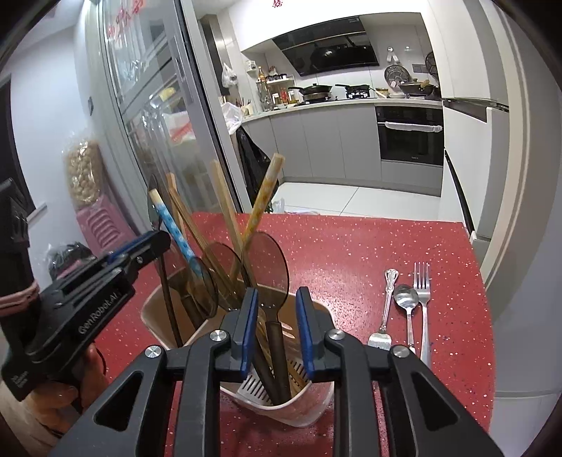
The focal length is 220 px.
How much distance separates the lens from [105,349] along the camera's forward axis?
27.8 cm

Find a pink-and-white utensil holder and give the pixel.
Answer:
(302,411)

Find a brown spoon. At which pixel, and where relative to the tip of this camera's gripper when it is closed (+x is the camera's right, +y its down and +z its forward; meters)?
(267, 267), offset (-0.006, -0.018, 0.014)

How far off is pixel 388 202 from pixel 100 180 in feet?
6.973

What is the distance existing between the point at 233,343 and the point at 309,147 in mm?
2062

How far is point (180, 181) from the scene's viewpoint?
0.770 m

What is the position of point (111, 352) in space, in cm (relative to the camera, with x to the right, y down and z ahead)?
(-30.3, 20.6, 27.2)

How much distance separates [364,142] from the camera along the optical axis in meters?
1.552

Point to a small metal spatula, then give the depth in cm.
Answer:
(385, 316), 23.4 cm

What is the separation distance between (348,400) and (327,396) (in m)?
0.154

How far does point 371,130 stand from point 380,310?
1.674 metres

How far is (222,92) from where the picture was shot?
1951mm

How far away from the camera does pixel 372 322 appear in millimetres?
240

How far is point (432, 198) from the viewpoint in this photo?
4.657 ft

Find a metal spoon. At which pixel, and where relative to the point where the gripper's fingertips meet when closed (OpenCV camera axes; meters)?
(407, 306), offset (0.169, 0.048, 0.102)

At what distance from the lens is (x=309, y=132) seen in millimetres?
1799

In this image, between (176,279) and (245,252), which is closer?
(245,252)

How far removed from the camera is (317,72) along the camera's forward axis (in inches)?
68.34

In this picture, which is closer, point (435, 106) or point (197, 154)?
point (197, 154)

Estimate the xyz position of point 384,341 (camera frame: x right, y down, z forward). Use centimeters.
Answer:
(11.9, 11.1, 19.7)

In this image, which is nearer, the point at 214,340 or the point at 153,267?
the point at 214,340
